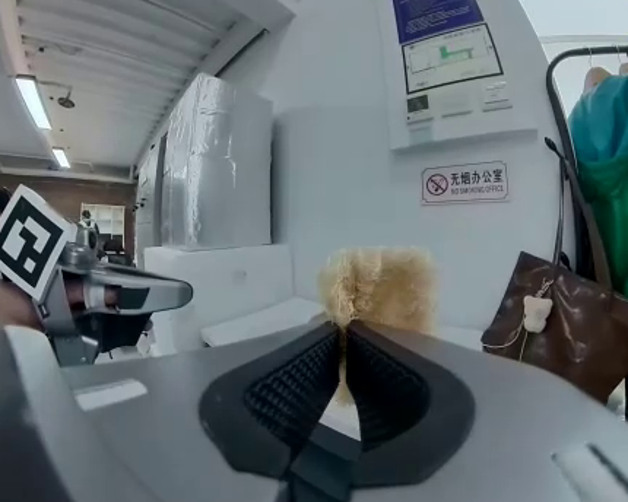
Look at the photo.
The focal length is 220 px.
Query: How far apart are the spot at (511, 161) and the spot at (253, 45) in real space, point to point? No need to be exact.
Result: 174 cm
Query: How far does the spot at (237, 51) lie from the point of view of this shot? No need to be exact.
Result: Roughly 125 cm.
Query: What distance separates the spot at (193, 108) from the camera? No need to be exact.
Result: 69 cm from the camera.
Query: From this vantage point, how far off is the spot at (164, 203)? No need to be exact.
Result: It's roughly 94 cm from the lens.
